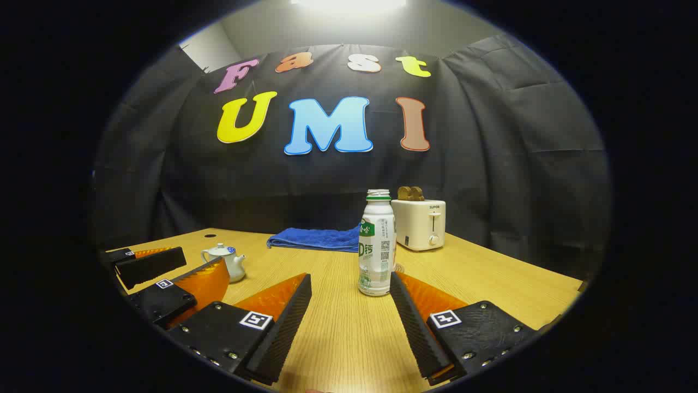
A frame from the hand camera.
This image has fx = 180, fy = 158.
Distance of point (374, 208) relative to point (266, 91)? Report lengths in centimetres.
83.1 centimetres
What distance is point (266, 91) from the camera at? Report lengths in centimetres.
60.9 centimetres
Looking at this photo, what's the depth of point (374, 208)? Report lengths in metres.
0.248 metres
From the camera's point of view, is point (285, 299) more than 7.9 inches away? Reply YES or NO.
NO
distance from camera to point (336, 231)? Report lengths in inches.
24.9 inches
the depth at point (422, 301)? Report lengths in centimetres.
9.0 centimetres
